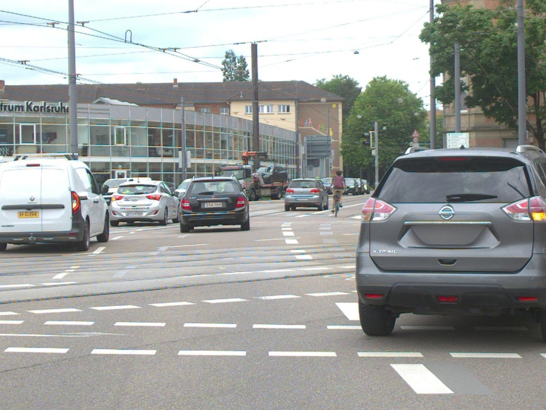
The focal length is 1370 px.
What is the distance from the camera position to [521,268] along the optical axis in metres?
10.9

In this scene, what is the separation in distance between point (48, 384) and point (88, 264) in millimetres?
12003

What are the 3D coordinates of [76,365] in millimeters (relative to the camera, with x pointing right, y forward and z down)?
(-1502, 10443, 1216)

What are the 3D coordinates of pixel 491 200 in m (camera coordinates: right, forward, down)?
(1.74, 11.03, -0.03)

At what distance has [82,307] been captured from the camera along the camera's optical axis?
1447 cm

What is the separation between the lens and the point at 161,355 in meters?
11.0

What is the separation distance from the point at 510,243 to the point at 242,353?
2331mm

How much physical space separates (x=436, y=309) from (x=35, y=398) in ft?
11.5

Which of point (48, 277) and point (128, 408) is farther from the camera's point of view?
point (48, 277)

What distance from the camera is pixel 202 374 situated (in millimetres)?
10044

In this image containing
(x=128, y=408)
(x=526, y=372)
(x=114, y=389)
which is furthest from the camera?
(x=526, y=372)

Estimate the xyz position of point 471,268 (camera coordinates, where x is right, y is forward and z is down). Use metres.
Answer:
(1.57, 10.93, 0.49)

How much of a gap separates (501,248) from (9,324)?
15.6 feet

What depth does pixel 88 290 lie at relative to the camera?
16.2 metres

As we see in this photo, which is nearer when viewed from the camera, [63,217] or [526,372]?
[526,372]

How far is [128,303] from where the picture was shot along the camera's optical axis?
48.8ft

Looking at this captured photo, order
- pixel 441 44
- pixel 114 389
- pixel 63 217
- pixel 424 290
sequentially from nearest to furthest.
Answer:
1. pixel 114 389
2. pixel 424 290
3. pixel 63 217
4. pixel 441 44

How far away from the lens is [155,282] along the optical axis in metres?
17.6

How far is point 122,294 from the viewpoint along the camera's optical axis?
15.9 m

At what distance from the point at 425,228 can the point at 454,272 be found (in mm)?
415

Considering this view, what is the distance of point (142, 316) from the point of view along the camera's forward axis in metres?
13.8

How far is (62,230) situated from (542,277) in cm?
1535

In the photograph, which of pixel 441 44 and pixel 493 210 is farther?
pixel 441 44
